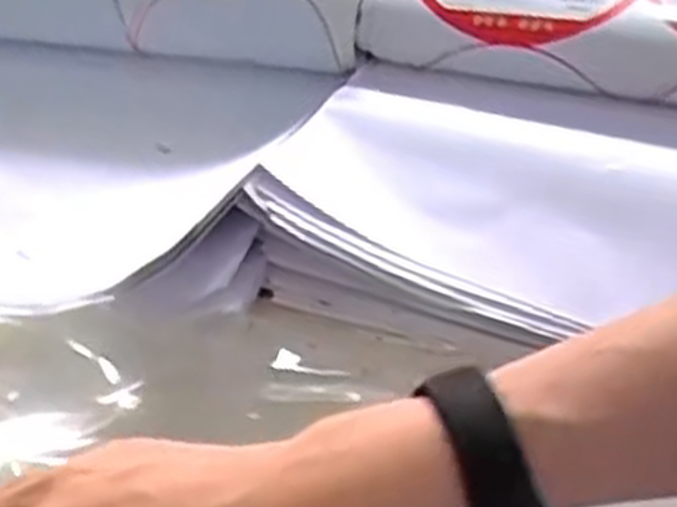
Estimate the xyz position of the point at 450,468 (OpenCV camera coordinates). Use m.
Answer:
(0.037, 0.071, 0.374)

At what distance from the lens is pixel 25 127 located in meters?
0.801

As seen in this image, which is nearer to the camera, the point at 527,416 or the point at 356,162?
the point at 527,416

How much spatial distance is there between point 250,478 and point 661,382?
0.474 ft

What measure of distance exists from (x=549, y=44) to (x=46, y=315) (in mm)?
359

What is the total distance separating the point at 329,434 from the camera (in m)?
0.389

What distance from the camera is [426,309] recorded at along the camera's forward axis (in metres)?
0.610

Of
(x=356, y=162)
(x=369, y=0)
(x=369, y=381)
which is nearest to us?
(x=369, y=381)

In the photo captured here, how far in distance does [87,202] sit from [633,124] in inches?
13.71

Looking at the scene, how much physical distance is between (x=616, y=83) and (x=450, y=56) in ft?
0.371

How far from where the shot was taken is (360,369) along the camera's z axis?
0.603m

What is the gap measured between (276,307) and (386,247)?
7.1cm

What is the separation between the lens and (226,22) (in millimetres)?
759

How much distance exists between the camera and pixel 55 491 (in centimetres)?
38.0

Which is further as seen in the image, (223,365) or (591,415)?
(223,365)

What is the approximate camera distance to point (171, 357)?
61.7 centimetres

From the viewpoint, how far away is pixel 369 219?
0.626 metres

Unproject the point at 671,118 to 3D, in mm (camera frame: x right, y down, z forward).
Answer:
(212, -86, 703)

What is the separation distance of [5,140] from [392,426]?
20.14 inches

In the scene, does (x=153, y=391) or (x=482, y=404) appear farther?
(x=153, y=391)

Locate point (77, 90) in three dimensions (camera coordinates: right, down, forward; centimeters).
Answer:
(-18.8, -11.8, 79.9)

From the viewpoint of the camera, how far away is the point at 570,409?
384 mm

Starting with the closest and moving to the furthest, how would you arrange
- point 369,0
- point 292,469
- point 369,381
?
point 292,469, point 369,381, point 369,0
